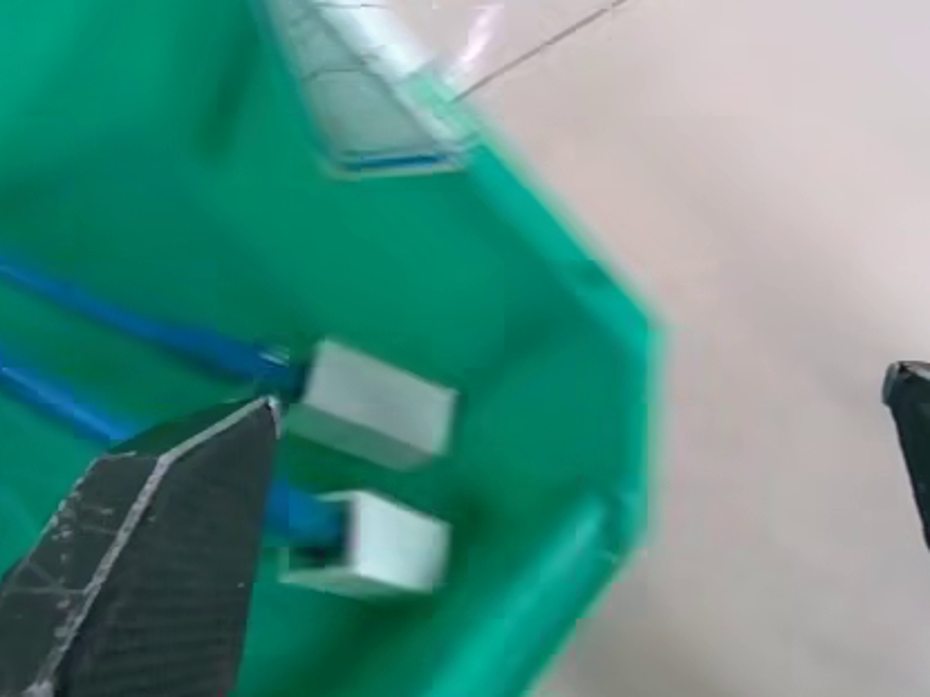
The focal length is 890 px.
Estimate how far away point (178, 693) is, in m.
0.072
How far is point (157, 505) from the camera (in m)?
0.069
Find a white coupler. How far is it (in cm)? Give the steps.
Location: (366, 543)
Edges: (356, 598), (376, 497)
Size in pixels = √((376 - 356)² + (598 - 497)²) = 103 px
Actual size ≈ 2.3 cm
Depth = focal length × actual size / size in pixels = 890 × 2.3 / 103 = 19.9 cm
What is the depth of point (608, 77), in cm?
35.4
